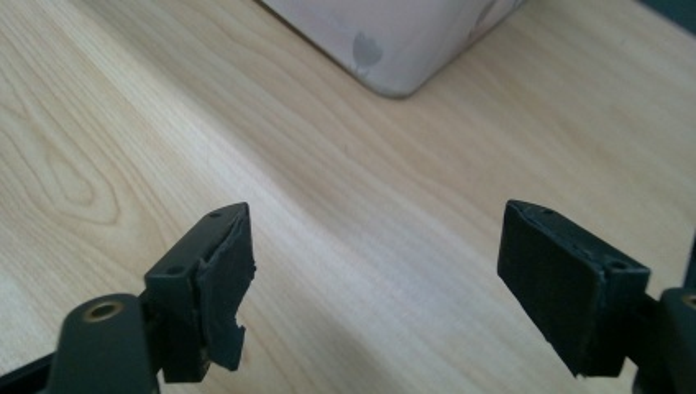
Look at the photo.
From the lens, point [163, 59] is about 7.5 inches away.
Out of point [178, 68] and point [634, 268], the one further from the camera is point [178, 68].
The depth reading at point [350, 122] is 7.8 inches.
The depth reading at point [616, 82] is 10.6 inches.
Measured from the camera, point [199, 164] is 6.5 inches away.
